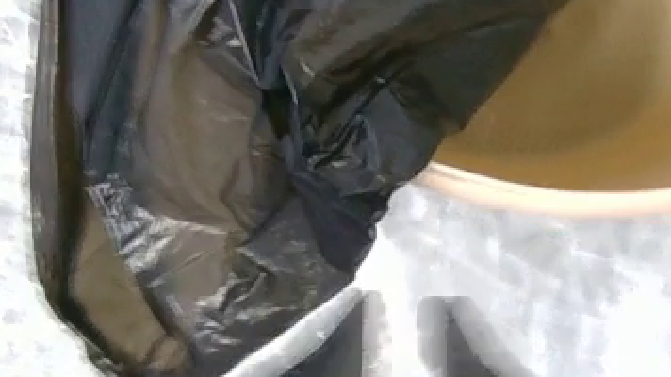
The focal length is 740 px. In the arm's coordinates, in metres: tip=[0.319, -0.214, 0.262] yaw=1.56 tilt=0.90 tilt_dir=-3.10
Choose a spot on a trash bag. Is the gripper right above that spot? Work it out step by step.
Trash bag: pixel (287, 16)
Going straight down, the gripper lands at: (455, 267)
Error right in the image ≈ -0.022 m
Error up in the image ≈ 0.057 m
Image right, in the arm's axes = (cos(yaw), sin(yaw)) = (cos(1.56), sin(1.56)) = (0.011, 1.000)
Image up, in the arm's axes = (-sin(yaw), cos(yaw)) = (-1.000, 0.011)
Move = error right * image right + error up * image up = -0.022 * (0.011, 1.000) + 0.057 * (-1.000, 0.011) = (-0.057, -0.021) m
New position = tip + move = (0.319, -0.214) + (-0.057, -0.021) = (0.262, -0.235) m
Distance to move = sqrt((-0.057)^2 + (-0.021)^2) = 0.061 m
Lined up (within 0.02 m)? 0.061 >= 0.02, so no
